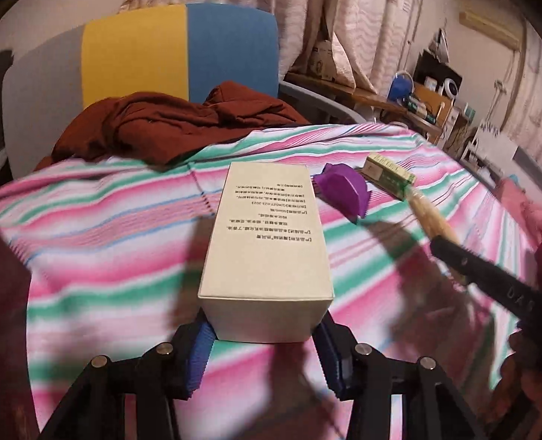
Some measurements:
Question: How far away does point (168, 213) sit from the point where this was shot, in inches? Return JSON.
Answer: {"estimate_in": 6.9}

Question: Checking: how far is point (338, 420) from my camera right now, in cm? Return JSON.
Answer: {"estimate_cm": 8.1}

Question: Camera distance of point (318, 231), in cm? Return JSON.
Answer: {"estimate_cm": 10.0}

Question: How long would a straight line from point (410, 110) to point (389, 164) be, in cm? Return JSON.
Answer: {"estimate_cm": 158.3}

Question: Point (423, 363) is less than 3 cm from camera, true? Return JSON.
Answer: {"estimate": false}

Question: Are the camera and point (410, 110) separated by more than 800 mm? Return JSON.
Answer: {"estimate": true}

